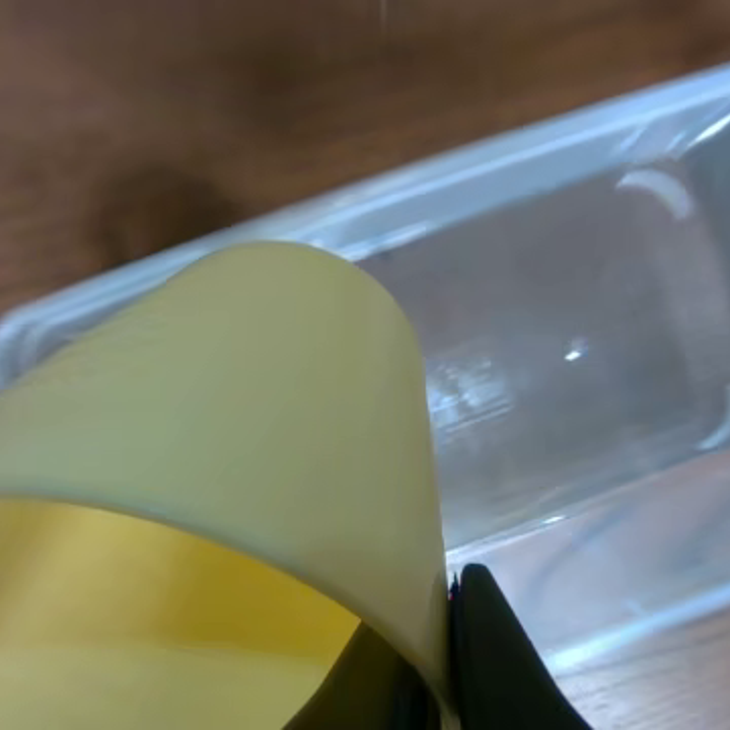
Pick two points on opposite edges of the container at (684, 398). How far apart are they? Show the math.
Actual span ~ 26.3 cm
Edge pixels: (398, 171), (572, 666)
Apparent span = sqrt((572 - 398)**2 + (666 - 171)**2) = 525 px
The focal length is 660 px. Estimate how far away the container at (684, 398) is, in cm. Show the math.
Distance = focal length * actual span / apparent span = 660 * 26.3 / 525 = 33.1 cm
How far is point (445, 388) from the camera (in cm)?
31.7
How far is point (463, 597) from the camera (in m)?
0.082
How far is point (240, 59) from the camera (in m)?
0.290
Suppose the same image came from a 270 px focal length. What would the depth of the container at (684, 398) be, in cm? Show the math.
Distance = focal length * actual span / apparent span = 270 * 26.3 / 525 = 13.5 cm
